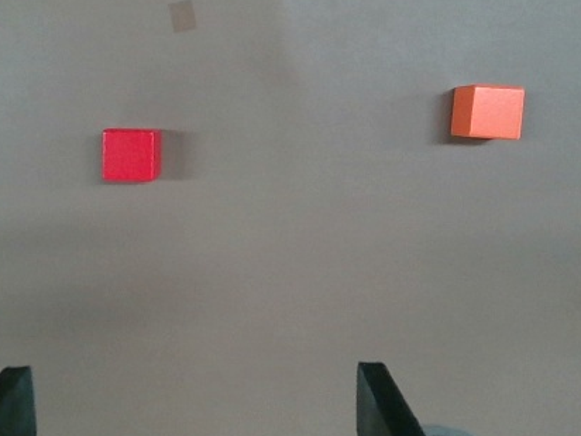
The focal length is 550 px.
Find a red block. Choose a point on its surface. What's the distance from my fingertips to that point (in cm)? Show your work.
Where the fingertips would meet: pixel (198, 375), depth ≈ 16.4 cm
Red block: pixel (130, 148), depth ≈ 51.9 cm
Forward = object depth - fingertip depth = 51.9 - 16.4 = 35.5 cm
Right of the fingertips ≈ -8.7 cm
Down from the fingertips ≈ -8.1 cm
Straight-line distance = √(forward² + right² + down²) = √(35.5² + (-8.7)² + (-8.1)²) = 37.4 cm
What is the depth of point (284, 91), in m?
0.558
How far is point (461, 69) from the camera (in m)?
0.554
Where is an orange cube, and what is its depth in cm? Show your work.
Pixel: (487, 112)
Edges: (485, 137), (490, 85)
Size in pixels = √((490 - 485)² + (137 - 85)²) = 52 px
Actual size ≈ 4.9 cm
Depth = focal length · actual size / size in pixels = 550 · 4.9 / 52 = 51.8 cm
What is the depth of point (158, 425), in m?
0.595
